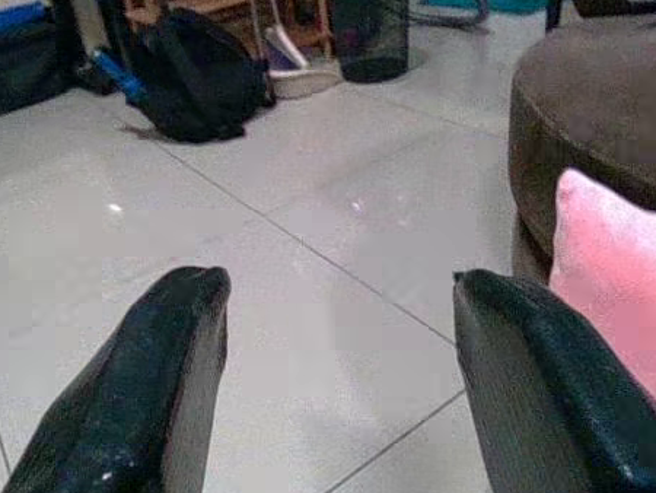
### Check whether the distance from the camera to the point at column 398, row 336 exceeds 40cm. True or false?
True.

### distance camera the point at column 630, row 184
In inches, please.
Around 19.4in.

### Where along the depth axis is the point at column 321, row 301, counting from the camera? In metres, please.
Around 0.941m.

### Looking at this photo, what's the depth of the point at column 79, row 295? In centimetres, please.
Around 101.5cm.

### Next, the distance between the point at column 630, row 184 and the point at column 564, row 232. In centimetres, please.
Around 8.3cm.

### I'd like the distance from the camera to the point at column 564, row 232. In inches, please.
Around 18.2in.

